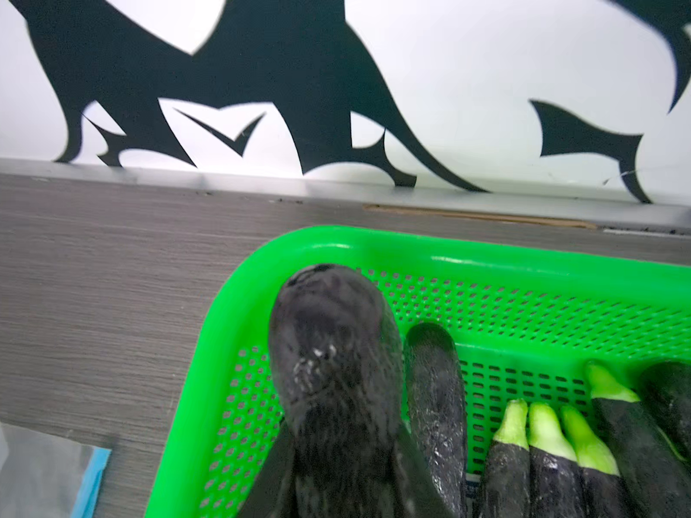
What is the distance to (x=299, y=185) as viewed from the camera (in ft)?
1.030

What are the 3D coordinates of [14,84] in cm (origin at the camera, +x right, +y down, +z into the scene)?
(-29.0, -14.3, 25.5)

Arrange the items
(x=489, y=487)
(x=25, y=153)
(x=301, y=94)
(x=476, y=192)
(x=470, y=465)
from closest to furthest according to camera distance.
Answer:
(x=489, y=487), (x=470, y=465), (x=301, y=94), (x=476, y=192), (x=25, y=153)

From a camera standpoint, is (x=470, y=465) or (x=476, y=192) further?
(x=476, y=192)

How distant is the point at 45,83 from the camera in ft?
0.822

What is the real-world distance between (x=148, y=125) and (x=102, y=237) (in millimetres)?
116

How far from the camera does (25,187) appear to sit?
0.328m

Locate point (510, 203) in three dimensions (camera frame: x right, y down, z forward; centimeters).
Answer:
(16.0, -5.0, 28.2)

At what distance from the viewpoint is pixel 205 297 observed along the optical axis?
0.261 metres

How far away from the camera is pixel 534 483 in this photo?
0.556 feet

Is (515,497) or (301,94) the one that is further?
(301,94)

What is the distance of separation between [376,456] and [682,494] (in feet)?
0.657

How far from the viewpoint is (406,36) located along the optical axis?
18.3 cm

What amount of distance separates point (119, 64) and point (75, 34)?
27 millimetres

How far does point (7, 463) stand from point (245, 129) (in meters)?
0.313

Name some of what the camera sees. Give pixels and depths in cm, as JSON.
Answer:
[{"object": "green basket", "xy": [349, 241], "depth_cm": 16.0}]

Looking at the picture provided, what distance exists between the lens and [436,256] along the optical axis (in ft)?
0.508

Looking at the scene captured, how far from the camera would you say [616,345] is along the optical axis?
194mm
